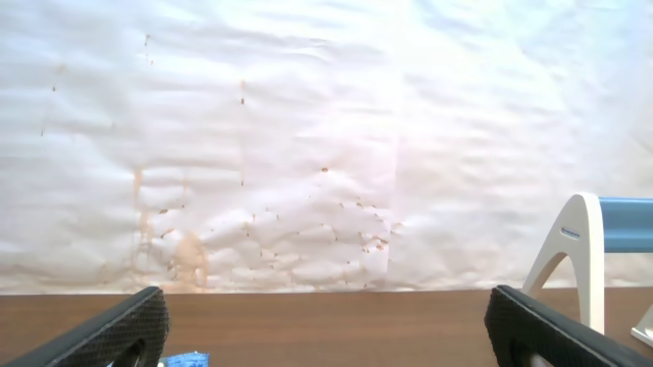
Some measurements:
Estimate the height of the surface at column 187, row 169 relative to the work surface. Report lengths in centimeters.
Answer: 23.4 centimeters
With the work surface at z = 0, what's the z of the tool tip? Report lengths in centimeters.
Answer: 29.4 centimeters
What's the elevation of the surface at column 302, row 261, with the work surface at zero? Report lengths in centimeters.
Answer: 6.2 centimeters
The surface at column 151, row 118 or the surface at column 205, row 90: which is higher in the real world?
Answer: The surface at column 205, row 90
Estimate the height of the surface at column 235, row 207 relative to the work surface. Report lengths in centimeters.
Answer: 16.6 centimeters
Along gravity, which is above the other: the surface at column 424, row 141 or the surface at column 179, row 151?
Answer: The surface at column 424, row 141
